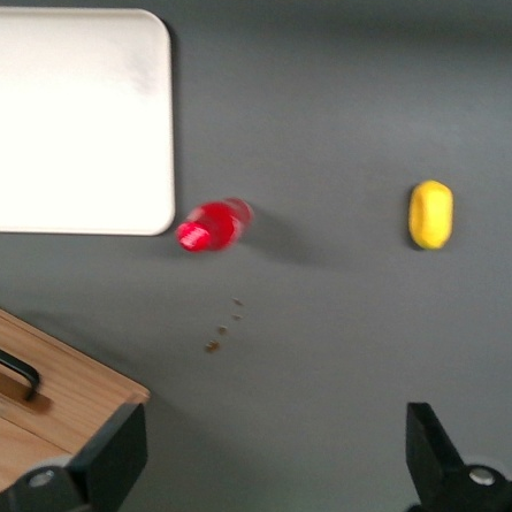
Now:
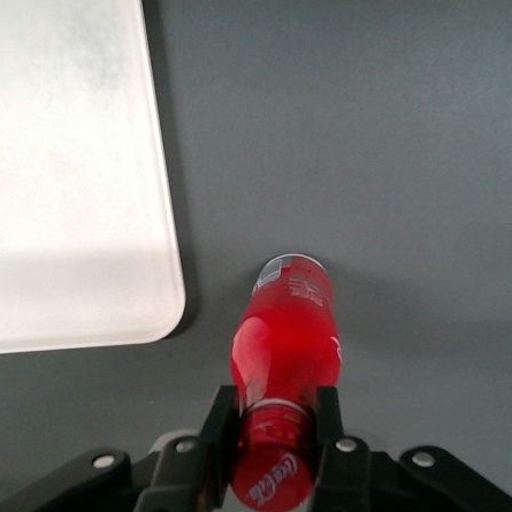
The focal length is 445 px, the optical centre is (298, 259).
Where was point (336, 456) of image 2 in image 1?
on the gripper
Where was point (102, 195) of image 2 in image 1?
[135, 149]
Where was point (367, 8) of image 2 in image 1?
[284, 69]
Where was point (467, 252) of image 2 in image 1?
[329, 203]
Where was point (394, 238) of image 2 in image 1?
[290, 191]
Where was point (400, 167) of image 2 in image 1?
[296, 152]
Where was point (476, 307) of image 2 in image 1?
[333, 236]
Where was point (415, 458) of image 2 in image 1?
on the gripper
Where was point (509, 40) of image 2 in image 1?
[356, 93]
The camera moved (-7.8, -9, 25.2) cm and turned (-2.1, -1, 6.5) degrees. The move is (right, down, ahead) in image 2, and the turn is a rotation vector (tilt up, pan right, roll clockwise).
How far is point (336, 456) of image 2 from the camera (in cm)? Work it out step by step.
Same point in image 1: it moves with the camera, so can't triangulate
Depth ≈ 10.4 cm
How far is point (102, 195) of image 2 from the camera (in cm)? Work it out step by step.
Same point in image 1: (135, 149)
Lens distortion: small
Without the rotation = (135, 149) rotated by (2.1, 1, -6.5) degrees = (130, 151)
Disparity in y = 151 - 195 = -44 px
Pixels from centre = 151 - 259 = -108 px
Depth = (focal length · move down - pixels from centre · move ahead) / disparity = (445 · (-9) - (-108) · 25.2) / (-44) = (-4005 - (-2721.6)) / (-44) = -1283.4 / (-44) = 29.2 cm
